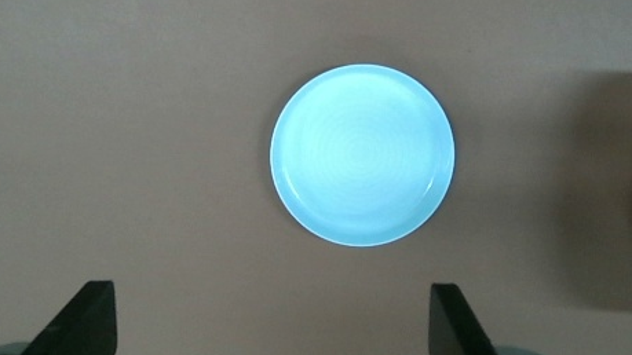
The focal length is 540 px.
Please report the distance between the lens and the light blue plate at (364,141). (Unit: m) Just the number.
0.552
Which way must you shift to be aligned with the light blue plate: left or right?
right
